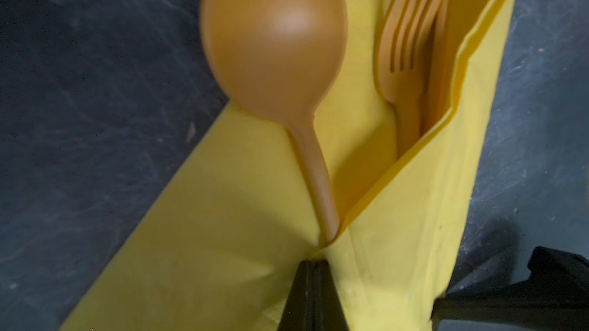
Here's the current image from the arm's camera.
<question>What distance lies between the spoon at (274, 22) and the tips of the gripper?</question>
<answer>Approximately 9.1 centimeters</answer>
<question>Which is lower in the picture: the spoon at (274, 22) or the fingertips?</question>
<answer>The fingertips</answer>
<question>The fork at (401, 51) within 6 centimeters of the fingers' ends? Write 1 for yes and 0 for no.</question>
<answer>0</answer>
